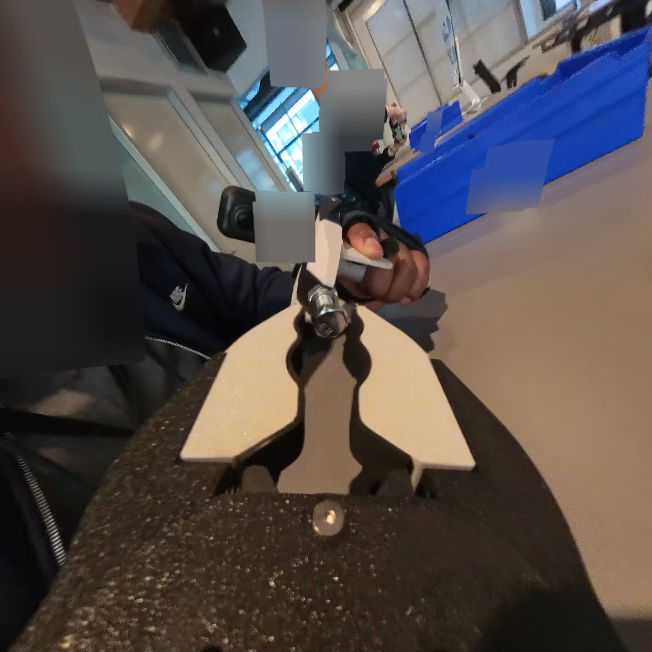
pixel (478, 66) ↔ the bolt at (328, 326) distance: 458 cm
camera-to-nut at (319, 300) distance: 15 cm
the dark jacket at (194, 282) observed depth: 41 cm
the bolt at (328, 326) z distance from camera: 14 cm
additional distance pixel (233, 286) beyond pixel (335, 468): 24 cm
